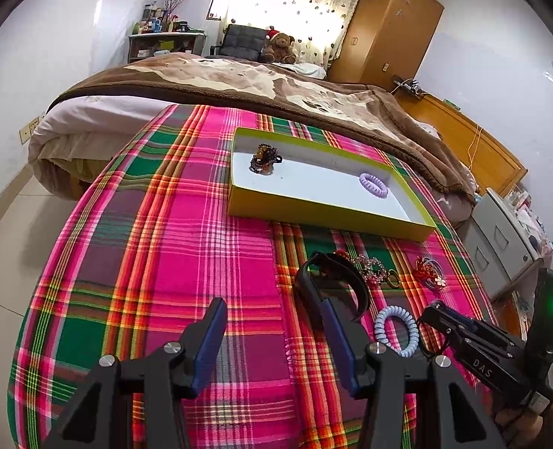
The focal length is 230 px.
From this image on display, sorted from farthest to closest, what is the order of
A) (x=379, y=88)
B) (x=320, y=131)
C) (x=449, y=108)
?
(x=379, y=88), (x=449, y=108), (x=320, y=131)

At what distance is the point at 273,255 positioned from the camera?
0.654 ft

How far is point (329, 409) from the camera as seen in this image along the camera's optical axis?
0.377ft

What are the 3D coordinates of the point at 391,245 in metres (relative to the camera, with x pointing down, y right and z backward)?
(0.024, 0.142, -0.261)

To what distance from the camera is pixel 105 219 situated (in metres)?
0.168

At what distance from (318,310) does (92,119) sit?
2.117 feet

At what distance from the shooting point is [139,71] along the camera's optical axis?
573 millimetres

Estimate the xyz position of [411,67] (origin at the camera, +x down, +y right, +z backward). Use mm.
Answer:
(-1544, 1287, -1562)

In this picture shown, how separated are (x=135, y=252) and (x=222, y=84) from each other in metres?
0.857

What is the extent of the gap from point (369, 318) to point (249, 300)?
0.106m

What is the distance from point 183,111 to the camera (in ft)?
1.227

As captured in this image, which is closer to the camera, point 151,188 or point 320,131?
point 151,188

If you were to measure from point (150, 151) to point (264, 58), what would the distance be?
237.0 centimetres

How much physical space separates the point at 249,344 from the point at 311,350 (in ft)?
0.150

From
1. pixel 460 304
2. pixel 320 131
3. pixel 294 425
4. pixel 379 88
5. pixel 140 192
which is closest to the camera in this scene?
pixel 294 425

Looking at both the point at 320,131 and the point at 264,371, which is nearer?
the point at 264,371

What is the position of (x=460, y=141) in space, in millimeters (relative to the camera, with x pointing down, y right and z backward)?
(-599, 1245, -1136)

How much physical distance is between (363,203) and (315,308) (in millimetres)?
197

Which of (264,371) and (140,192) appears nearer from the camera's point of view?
(264,371)

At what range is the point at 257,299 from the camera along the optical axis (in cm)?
16.5

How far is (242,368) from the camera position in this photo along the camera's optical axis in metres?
0.125

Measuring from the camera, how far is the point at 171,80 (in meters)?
0.627

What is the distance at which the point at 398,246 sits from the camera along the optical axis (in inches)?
10.43
